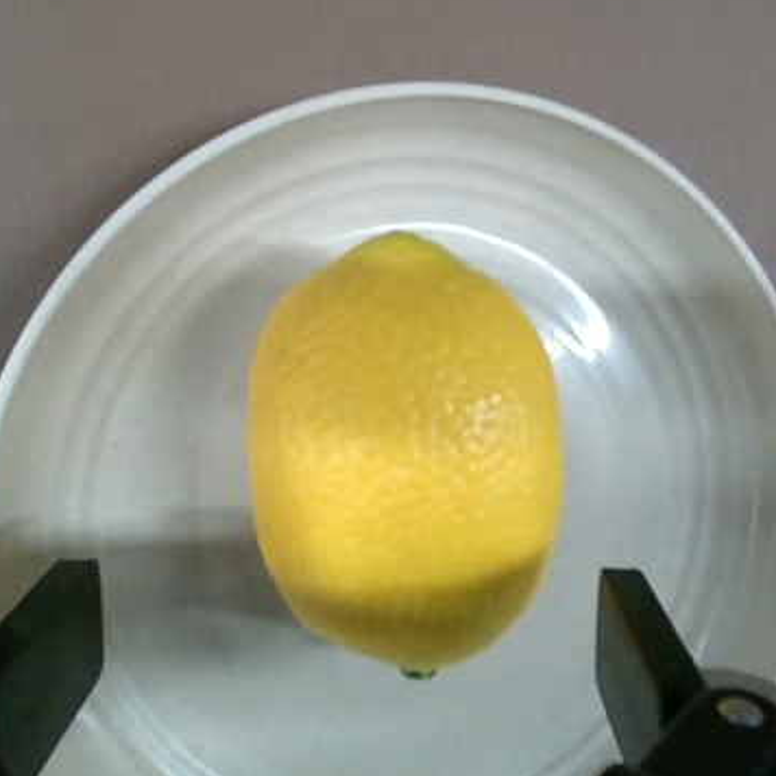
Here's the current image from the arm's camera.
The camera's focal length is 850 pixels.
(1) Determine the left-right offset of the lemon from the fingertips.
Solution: right: 1.0 cm
